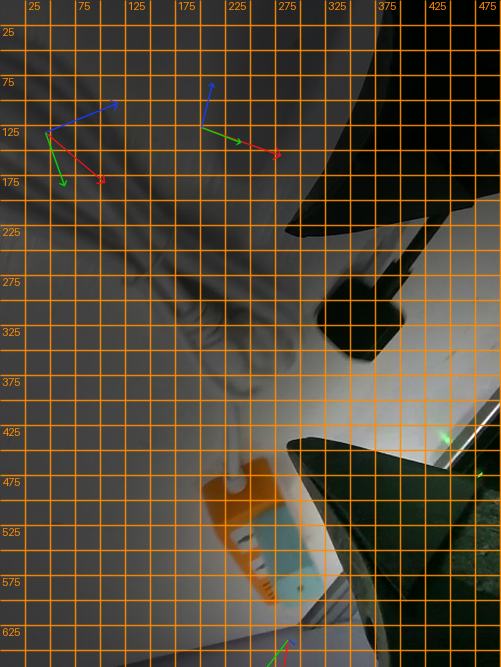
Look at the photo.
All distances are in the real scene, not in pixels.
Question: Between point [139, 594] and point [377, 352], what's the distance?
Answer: As the crow flies, point [139, 594] to point [377, 352] is 27.6 centimeters.

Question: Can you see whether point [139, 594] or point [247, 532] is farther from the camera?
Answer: Of point [139, 594] and point [247, 532], the one farther from the camera is point [139, 594].

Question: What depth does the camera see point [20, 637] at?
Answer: Point [20, 637] lies at roughly 29.7 centimeters from the camera.

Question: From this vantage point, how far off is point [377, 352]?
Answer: The z-distance from the camera to point [377, 352] is 20.8 centimeters.

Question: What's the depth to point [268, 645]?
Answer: The image puts point [268, 645] at a depth of 46.0 centimeters.

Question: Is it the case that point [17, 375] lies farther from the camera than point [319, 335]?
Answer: No.

